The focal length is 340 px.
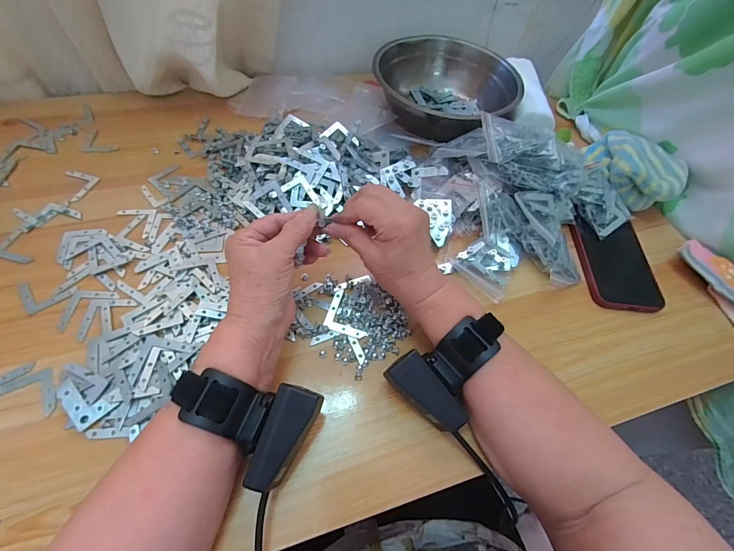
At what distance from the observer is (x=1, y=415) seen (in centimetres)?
27.4

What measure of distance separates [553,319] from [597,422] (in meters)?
0.129

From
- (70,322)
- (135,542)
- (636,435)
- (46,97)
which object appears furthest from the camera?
(636,435)

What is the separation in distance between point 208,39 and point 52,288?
1.088ft

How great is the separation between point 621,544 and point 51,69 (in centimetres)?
83.6

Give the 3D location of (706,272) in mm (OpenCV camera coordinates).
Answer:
(388, -3, 389)

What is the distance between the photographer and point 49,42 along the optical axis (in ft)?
1.581

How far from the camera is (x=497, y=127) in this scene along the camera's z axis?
39.6cm

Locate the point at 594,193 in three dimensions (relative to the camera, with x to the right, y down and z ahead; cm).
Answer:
(28.7, -10.4, 42.8)

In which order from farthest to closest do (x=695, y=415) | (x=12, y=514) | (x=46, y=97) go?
(x=46, y=97), (x=695, y=415), (x=12, y=514)

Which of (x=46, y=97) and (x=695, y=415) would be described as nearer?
(x=695, y=415)

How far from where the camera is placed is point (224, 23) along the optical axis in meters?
0.475

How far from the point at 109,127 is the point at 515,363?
0.595 metres

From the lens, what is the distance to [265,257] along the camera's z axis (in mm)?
258

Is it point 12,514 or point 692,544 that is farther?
point 12,514

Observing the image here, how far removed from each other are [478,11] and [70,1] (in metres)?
0.573

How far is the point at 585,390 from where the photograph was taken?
0.331 metres

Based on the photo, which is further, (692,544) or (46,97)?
(46,97)

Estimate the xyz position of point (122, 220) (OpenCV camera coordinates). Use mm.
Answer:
(-279, -63, 387)

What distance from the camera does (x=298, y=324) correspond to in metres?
0.331

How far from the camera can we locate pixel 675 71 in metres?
0.412

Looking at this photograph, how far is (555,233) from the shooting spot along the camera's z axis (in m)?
0.391

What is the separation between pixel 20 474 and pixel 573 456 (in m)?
0.404
